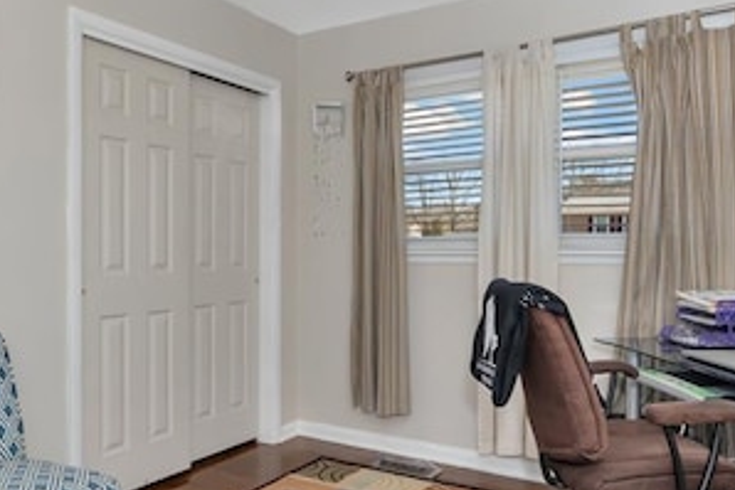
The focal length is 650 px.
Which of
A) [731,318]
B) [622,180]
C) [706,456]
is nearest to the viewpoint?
[706,456]

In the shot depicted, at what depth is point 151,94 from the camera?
3.16 meters

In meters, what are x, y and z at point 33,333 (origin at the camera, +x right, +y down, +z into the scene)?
(-1.34, 0.36, 2.61)

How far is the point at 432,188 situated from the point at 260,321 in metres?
1.32

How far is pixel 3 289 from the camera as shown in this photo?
98.6 inches

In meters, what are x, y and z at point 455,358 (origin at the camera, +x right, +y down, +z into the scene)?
(0.48, 0.62, 3.47)

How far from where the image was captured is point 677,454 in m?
1.60

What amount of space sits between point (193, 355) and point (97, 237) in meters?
0.88

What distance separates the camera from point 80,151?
2789 mm

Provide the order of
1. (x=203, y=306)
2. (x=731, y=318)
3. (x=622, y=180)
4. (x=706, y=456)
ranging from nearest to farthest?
(x=706, y=456) < (x=731, y=318) < (x=622, y=180) < (x=203, y=306)

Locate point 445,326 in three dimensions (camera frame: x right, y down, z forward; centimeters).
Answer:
(43, 45, 350)

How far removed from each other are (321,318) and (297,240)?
0.51 meters

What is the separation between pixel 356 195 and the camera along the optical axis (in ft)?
12.2

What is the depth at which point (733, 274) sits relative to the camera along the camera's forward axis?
105 inches

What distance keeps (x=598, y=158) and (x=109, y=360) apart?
8.13 feet

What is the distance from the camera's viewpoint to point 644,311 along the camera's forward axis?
283 cm

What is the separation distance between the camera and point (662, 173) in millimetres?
2807

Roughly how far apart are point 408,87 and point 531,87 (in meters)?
0.74

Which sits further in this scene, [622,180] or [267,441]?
[267,441]

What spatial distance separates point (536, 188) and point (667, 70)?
29.9 inches

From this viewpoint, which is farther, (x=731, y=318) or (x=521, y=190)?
(x=521, y=190)

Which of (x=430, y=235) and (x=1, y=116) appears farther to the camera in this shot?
(x=430, y=235)

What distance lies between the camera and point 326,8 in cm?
365
